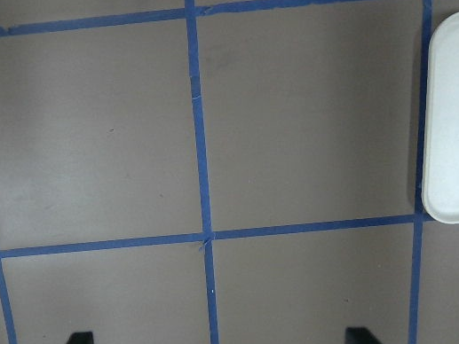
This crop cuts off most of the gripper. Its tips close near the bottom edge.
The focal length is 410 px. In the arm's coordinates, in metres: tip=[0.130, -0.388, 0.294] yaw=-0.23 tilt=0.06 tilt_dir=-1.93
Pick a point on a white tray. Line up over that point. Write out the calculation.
White tray: at (446, 163)
Going straight down, the gripper lands at: (199, 195)
Gap right in the image: about 0.269 m
Gap up in the image: about 0.031 m
Image right, in the arm's axes = (cos(yaw), sin(yaw)) = (cos(-0.23), sin(-0.23)) = (0.974, -0.228)
Image up, in the arm's axes = (-sin(yaw), cos(yaw)) = (0.228, 0.974)
Move = gap right * image right + gap up * image up = 0.269 * (0.974, -0.228) + 0.031 * (0.228, 0.974) = (0.269, -0.031) m
Target = tip + move = (0.130, -0.388) + (0.269, -0.031) = (0.399, -0.419) m
Distance to move = sqrt(0.269^2 + (-0.031)^2) = 0.271 m
Lined up to begin with (within 0.02 m)? 0.271 >= 0.02, so no
